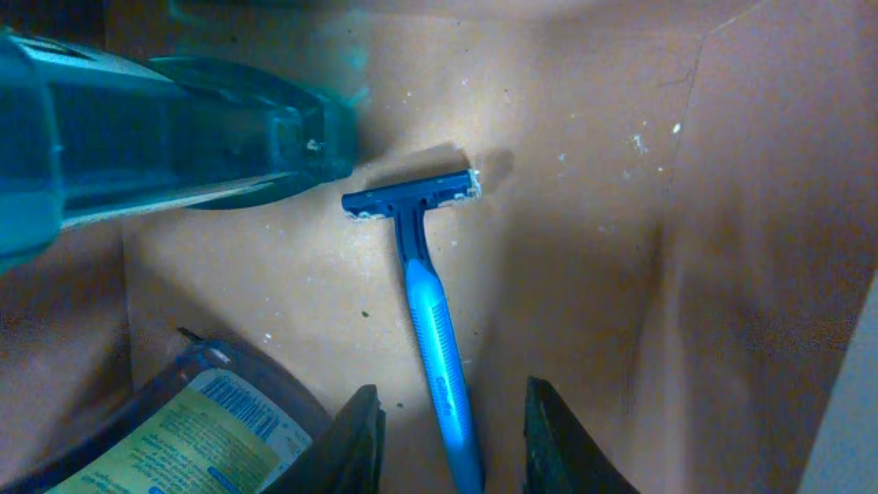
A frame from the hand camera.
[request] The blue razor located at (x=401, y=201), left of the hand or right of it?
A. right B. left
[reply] B
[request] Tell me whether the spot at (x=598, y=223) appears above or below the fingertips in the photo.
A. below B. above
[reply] B
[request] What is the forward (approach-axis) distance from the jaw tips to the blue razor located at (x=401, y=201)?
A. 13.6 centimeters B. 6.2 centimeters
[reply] B
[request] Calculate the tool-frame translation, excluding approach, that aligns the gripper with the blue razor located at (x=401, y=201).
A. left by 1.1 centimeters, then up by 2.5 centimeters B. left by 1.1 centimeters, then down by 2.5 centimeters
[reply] A
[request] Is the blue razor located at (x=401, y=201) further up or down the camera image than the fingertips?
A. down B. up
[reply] B
